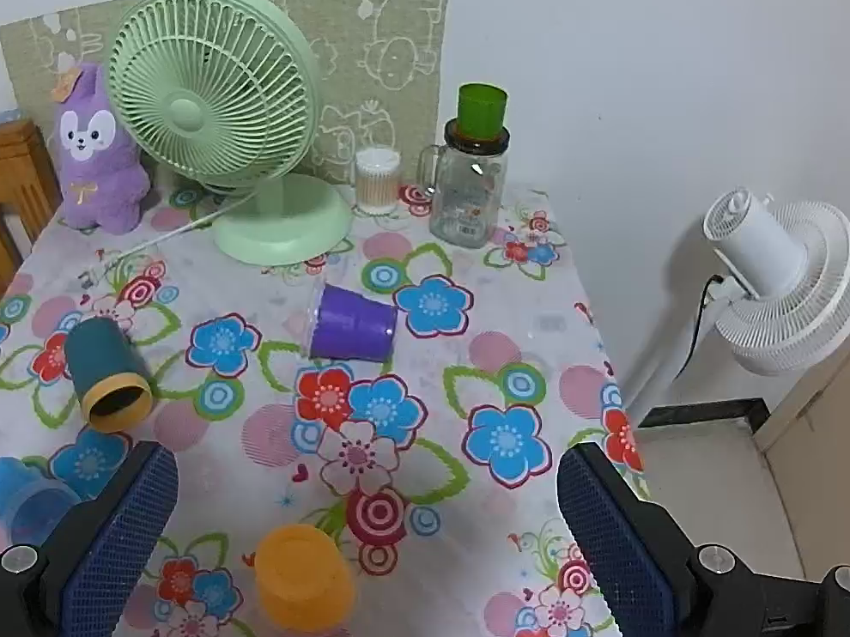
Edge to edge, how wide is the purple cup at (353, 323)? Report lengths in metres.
0.071 metres.

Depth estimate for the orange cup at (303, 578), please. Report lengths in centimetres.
28.8 centimetres.

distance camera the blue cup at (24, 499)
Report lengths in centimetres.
31.7 centimetres.

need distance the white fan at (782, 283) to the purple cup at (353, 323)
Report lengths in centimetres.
61.9 centimetres.

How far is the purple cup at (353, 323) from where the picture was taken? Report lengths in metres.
0.470 metres.

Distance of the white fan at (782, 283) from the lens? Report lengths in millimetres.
584 millimetres.

